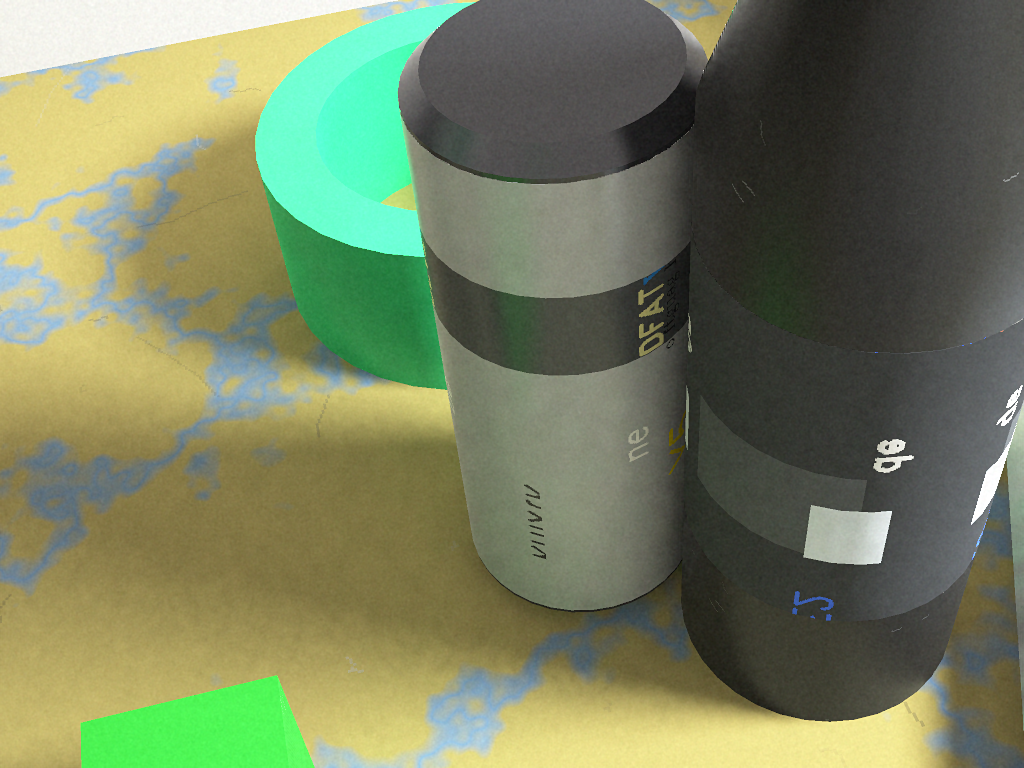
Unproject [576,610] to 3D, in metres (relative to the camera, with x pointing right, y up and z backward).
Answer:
(0.015, -0.051, -0.306)

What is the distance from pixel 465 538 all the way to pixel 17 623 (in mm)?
108

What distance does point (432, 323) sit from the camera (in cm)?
34.1

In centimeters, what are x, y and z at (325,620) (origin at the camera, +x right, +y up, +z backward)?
(-4.3, -5.5, -31.5)

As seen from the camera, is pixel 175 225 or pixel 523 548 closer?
pixel 523 548

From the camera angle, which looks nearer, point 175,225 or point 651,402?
point 651,402

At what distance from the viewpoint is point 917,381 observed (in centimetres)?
20.7

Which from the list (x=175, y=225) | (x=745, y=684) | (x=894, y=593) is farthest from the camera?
(x=175, y=225)

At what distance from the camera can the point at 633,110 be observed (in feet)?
0.71

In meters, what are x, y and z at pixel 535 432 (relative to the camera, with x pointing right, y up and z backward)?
(0.004, -0.009, -0.260)

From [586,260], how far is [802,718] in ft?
0.40

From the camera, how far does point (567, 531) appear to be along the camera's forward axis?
28.3 cm

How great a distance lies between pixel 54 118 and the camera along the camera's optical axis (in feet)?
1.49

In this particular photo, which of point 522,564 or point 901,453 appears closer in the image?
point 901,453

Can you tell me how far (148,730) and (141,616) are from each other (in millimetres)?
71

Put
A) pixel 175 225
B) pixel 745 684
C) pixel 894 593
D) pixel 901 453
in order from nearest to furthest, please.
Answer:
pixel 901 453 → pixel 894 593 → pixel 745 684 → pixel 175 225

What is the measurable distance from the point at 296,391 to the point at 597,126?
0.561 feet

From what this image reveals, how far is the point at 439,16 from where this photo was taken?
0.39 m

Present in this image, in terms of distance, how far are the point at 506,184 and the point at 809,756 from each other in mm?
144

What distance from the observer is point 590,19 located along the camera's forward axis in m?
0.23

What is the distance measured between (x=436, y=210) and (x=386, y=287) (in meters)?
0.11

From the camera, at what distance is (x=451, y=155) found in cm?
21.7

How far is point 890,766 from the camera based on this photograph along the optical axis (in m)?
0.28
